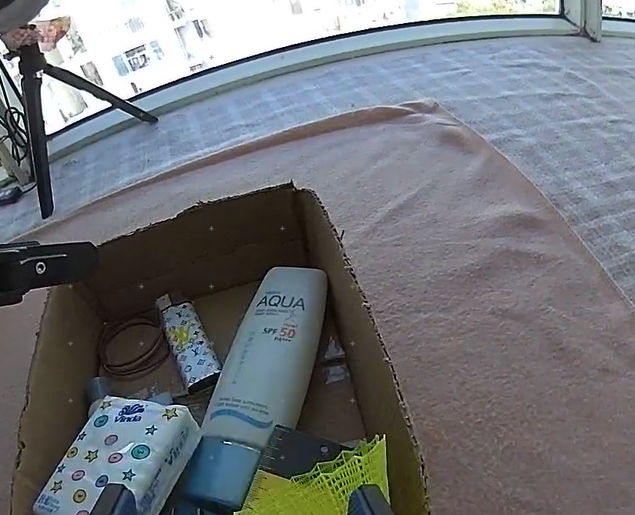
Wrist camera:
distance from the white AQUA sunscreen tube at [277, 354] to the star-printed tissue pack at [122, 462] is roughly 0.092 metres
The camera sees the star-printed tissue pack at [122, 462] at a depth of 0.174 metres.
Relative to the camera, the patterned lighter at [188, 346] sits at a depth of 0.266 metres.
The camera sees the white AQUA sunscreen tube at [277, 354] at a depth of 0.233 metres.
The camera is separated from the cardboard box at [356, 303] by 0.220 metres.
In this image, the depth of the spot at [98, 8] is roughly 0.524 metres.
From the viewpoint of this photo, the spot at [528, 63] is 0.569 metres away.
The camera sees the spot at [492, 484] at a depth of 0.200 metres.
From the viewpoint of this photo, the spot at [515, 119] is 0.452 metres away.
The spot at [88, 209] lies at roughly 0.445 metres from the camera.
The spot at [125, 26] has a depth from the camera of 0.552 metres.
